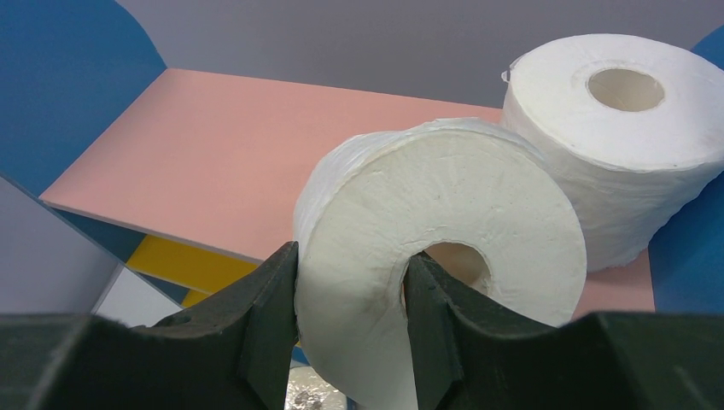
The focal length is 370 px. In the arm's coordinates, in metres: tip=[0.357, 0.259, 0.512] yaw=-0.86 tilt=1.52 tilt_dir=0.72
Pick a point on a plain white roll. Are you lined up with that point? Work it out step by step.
Plain white roll: pixel (440, 183)
Going straight down, the gripper lands at: (351, 249)
Error right in the picture ≈ 0.034 m
Error up in the picture ≈ 0.004 m
Picture right, in the arm's axes = (cos(yaw), sin(yaw)) = (cos(-0.86), sin(-0.86)) = (0.652, -0.758)
Picture up, in the arm's axes = (-sin(yaw), cos(yaw)) = (0.758, 0.652)
Move = error right × picture right + error up × picture up = 0.034 × (0.652, -0.758) + 0.004 × (0.758, 0.652) = (0.025, -0.023) m
Target = tip + move = (0.357, 0.259) + (0.025, -0.023) = (0.382, 0.236) m
Distance to move = √(0.025² + (-0.023)²) = 0.034 m
Lined up (within 0.02 m)? 0.034 ≥ 0.02, so no
